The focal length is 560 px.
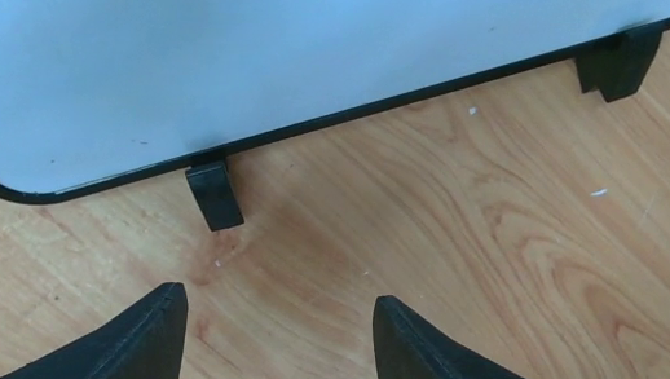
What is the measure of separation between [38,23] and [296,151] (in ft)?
0.357

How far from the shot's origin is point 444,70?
0.648ft

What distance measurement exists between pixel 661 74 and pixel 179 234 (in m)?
0.209

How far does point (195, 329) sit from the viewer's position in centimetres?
21.3

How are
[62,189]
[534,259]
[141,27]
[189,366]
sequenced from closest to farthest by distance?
[141,27] → [62,189] → [189,366] → [534,259]

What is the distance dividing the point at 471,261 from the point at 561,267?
39mm

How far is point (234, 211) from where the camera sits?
19.4cm

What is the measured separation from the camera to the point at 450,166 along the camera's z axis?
23.2 centimetres

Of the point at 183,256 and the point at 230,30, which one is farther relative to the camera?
the point at 183,256

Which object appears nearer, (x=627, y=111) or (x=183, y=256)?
(x=183, y=256)

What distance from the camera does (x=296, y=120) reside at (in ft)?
0.631

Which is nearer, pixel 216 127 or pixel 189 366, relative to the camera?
pixel 216 127

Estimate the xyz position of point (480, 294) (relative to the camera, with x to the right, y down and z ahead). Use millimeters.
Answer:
(59, 43, 233)

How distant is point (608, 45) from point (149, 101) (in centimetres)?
16.4

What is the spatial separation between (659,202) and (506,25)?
0.115 meters

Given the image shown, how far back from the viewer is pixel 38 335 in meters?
0.203

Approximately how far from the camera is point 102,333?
0.333 ft

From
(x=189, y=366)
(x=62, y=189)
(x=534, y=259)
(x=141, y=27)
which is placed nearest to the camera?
(x=141, y=27)

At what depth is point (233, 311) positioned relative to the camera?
0.216m

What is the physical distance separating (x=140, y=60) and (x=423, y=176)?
12.2cm

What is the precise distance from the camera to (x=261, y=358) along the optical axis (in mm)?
217

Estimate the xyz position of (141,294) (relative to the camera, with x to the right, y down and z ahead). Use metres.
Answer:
(-0.076, 0.041, 0.210)

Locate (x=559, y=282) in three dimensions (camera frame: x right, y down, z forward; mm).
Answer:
(92, 39, 239)
